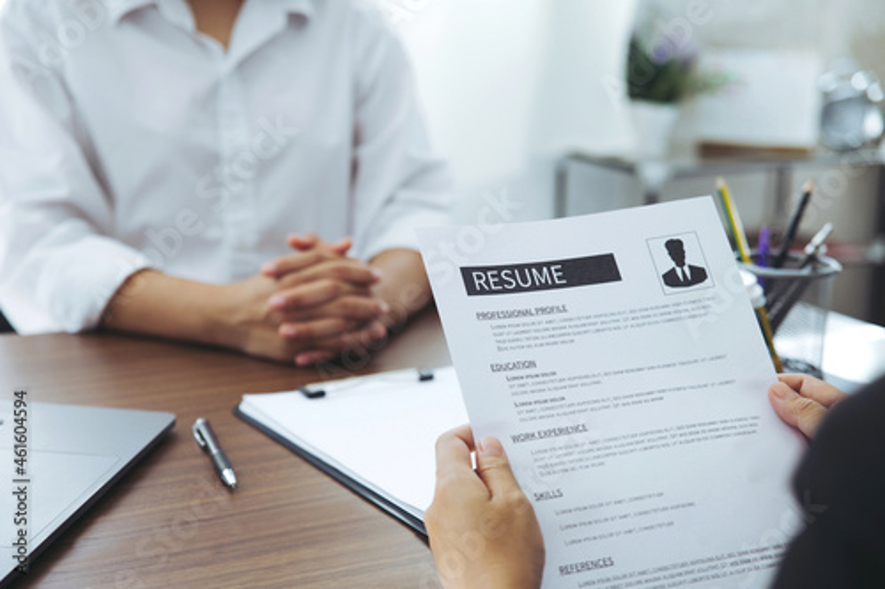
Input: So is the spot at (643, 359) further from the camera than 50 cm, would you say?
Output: yes
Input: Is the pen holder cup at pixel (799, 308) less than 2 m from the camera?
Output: yes
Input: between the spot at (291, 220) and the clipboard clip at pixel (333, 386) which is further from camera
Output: the spot at (291, 220)
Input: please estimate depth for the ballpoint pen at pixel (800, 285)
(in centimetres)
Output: 99 cm
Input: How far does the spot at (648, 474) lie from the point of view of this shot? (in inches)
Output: 31 in
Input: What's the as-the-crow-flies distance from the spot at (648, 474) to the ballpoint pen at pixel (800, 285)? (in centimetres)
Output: 29 cm
